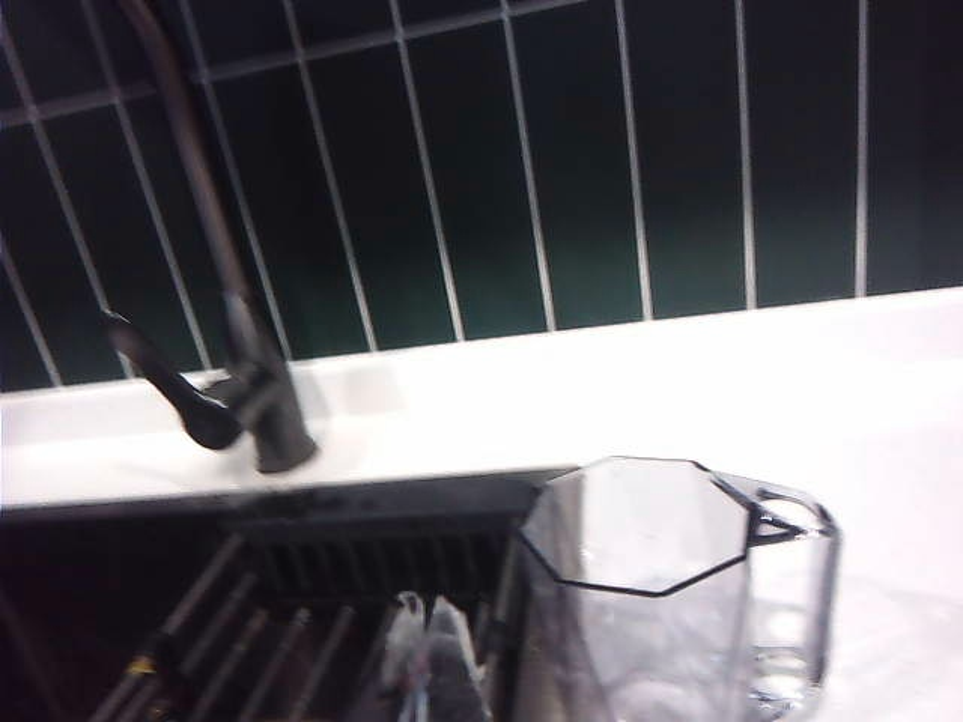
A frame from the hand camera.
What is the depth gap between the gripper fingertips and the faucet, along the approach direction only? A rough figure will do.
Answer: About 34cm, forward only.
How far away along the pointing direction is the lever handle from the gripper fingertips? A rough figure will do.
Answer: 30cm ahead.
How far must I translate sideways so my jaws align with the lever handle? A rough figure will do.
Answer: Something like 19cm left.
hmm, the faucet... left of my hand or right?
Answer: Left, that's it.
